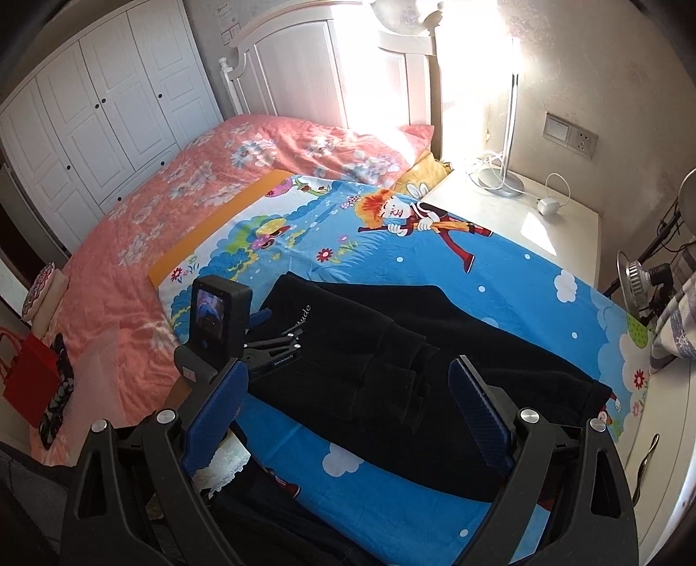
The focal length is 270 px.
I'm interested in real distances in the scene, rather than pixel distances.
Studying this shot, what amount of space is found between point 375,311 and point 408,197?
36.1 cm

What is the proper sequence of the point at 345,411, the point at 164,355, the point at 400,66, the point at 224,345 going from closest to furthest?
1. the point at 224,345
2. the point at 345,411
3. the point at 164,355
4. the point at 400,66

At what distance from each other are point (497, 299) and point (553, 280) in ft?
0.497

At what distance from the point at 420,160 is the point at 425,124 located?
16.3 cm

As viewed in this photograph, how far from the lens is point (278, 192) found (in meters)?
0.776

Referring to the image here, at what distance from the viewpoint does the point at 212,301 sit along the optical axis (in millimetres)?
265

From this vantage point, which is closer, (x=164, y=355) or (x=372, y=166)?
(x=164, y=355)

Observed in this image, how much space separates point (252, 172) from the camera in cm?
92.9

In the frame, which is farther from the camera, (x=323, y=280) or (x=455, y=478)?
(x=323, y=280)

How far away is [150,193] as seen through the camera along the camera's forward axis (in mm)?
1086

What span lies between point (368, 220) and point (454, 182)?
330 mm

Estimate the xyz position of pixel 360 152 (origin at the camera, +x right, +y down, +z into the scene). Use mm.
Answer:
(33, -437, 782)

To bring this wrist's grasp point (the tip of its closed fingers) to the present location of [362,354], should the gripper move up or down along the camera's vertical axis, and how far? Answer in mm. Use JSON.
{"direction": "down", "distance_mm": 64}

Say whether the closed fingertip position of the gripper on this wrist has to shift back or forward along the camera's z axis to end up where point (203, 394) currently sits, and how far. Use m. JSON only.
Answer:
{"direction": "back", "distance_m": 0.048}

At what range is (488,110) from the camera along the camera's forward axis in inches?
24.57

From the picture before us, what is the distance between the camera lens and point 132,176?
142.9cm

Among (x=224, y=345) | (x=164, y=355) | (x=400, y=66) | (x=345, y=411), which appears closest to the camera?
(x=224, y=345)

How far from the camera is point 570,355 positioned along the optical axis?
1.104 ft

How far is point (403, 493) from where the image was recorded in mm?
281

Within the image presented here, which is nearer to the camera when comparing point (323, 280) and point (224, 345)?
point (224, 345)

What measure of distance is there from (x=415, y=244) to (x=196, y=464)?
532mm

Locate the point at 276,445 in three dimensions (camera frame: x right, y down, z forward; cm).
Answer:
(-11.4, 24.1, 34.9)

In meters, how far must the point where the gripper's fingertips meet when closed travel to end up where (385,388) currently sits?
0.260

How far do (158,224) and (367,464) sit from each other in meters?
1.126

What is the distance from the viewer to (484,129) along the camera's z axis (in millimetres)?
687

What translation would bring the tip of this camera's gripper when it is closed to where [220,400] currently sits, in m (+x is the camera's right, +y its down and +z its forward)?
(-0.050, 0.006, -0.043)

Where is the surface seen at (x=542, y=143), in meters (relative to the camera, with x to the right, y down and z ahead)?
(0.591, -0.442, 0.572)
